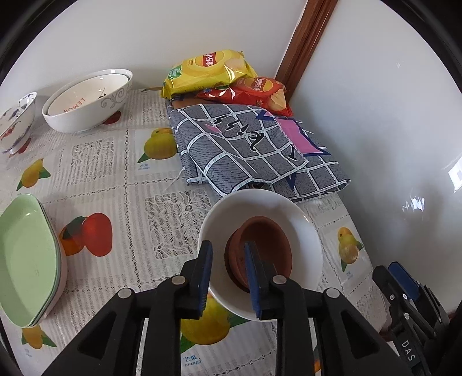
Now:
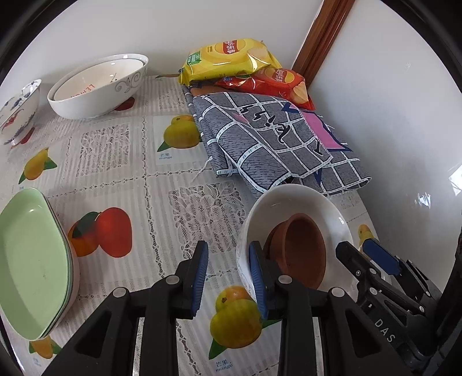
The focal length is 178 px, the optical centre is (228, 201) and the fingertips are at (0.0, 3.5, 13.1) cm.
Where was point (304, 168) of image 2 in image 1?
[275, 173]
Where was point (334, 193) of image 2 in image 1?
[309, 197]
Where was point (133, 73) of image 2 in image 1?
[117, 90]
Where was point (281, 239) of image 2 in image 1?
[237, 240]
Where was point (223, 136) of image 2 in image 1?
[193, 147]
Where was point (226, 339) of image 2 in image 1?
[195, 335]
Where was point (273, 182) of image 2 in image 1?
[233, 188]
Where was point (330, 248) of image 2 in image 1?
[297, 249]
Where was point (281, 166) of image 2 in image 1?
[243, 172]
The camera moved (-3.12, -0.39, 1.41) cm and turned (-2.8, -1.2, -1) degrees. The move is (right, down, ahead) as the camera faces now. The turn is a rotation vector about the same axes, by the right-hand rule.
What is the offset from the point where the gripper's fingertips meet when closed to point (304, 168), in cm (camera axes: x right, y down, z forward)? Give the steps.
Match in image 1: (275, 173)
Lens distortion: too large to triangulate
Depth by eye ≈ 21.7 cm
Right of the camera ≈ 10.1 cm
Down from the camera ≈ -4.4 cm
From the fingertips = (right, down, depth) - fingertips = (10.1, -4.4, 21.7) - (0.0, 3.5, 13.1) = (10.1, -7.9, 8.6) cm
If I closed now, would that point be between the fingertips? no
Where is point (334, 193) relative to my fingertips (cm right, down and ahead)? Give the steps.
Match in image 1: (309, 197)
Lens distortion: too large to triangulate
Depth by eye ≈ 24.2 cm
Right of the camera ≈ 16.6 cm
Down from the camera ≈ -1.2 cm
From the fingertips = (right, down, depth) - fingertips = (16.6, -1.2, 24.2) - (0.0, 3.5, 13.1) = (16.6, -4.7, 11.1) cm
If I closed now, would that point be between the fingertips? no
